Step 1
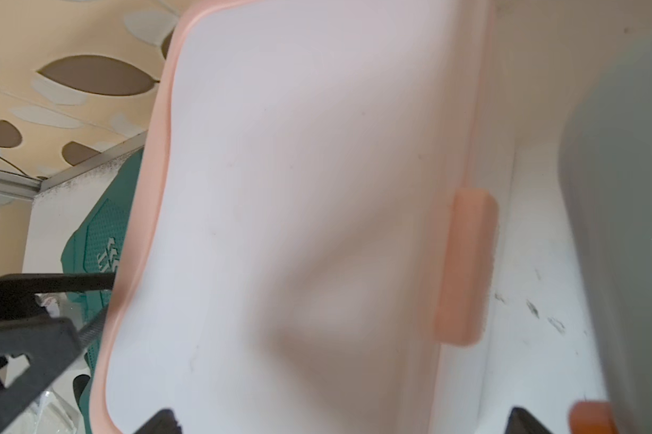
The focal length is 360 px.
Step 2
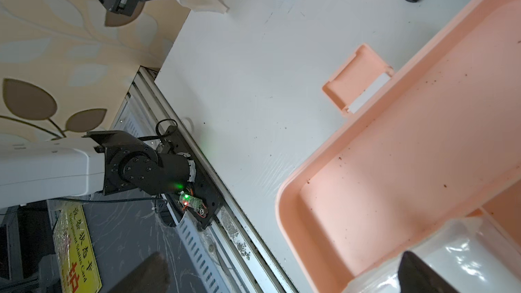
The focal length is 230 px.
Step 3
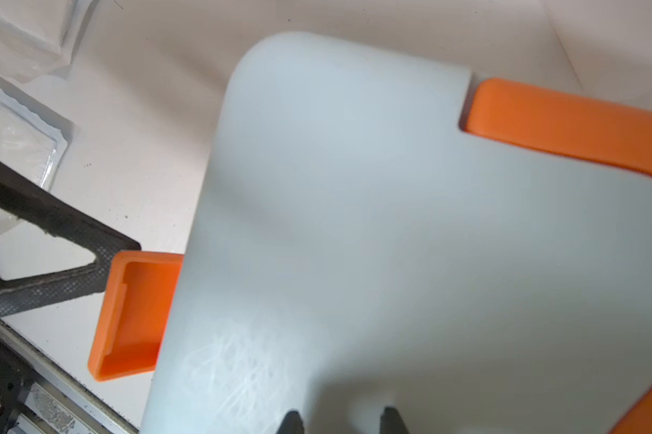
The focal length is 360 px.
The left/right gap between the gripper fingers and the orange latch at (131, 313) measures 8.8 centimetres to the left.
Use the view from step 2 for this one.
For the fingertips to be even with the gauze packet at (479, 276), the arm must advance 2.2 centimetres.
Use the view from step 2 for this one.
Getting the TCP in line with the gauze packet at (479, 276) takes 11.3 centimetres to the right and 3.7 centimetres down.
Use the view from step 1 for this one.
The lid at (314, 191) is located 6.8 centimetres from the end effector's fingertips.
